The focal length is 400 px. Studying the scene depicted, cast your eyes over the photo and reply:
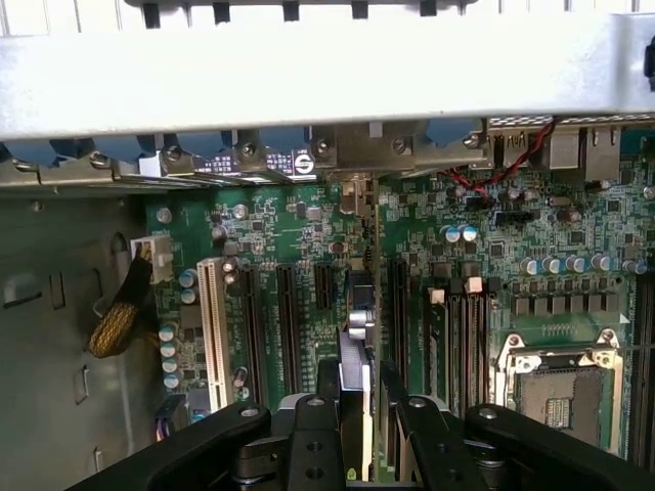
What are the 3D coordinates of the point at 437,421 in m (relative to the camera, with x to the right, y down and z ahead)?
(0.026, 0.041, 0.095)

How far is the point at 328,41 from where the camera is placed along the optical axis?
0.066 metres

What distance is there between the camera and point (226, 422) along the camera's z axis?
9.6 cm

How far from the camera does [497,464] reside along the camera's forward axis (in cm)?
9.4

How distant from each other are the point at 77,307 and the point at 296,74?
152 mm

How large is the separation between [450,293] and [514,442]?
0.405ft

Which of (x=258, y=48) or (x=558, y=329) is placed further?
(x=558, y=329)

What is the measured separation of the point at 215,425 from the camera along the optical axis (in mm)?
94

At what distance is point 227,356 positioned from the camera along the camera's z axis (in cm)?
22.7

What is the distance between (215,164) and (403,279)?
0.131 m

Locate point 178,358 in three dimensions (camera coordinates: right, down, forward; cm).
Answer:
(-8.4, 6.2, 22.8)

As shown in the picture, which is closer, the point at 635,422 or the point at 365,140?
the point at 365,140

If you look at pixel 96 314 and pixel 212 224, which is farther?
pixel 212 224

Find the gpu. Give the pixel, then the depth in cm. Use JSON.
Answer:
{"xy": [353, 380], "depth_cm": 13.2}

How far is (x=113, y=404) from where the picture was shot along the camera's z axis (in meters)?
0.191

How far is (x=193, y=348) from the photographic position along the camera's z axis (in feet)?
0.750

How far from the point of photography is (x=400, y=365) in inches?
9.07
